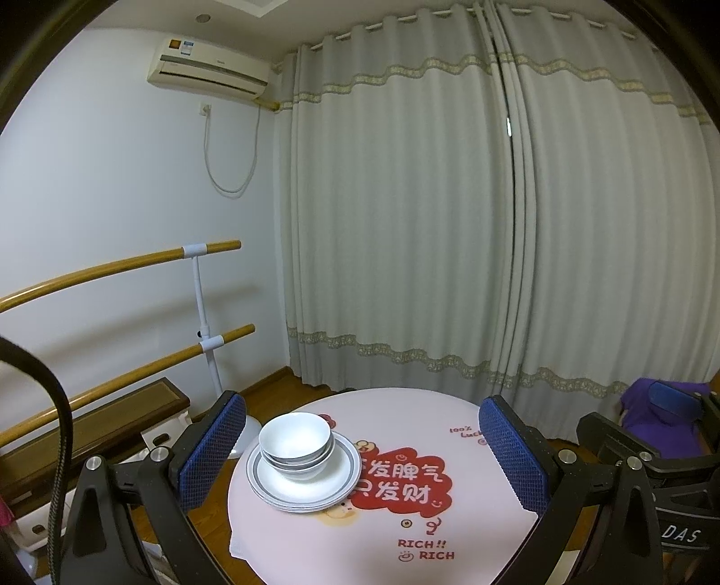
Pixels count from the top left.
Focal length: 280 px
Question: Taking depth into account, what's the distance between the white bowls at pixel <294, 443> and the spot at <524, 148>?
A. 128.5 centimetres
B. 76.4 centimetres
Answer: A

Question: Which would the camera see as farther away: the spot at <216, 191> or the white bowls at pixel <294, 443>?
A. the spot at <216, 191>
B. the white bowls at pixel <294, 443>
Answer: A

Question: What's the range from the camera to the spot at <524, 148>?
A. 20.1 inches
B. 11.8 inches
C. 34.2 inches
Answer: C

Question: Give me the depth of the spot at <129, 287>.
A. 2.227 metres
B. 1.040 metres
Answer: B

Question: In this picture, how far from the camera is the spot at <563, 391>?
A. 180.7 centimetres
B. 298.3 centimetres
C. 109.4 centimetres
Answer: C

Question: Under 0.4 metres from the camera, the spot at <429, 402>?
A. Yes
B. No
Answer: B

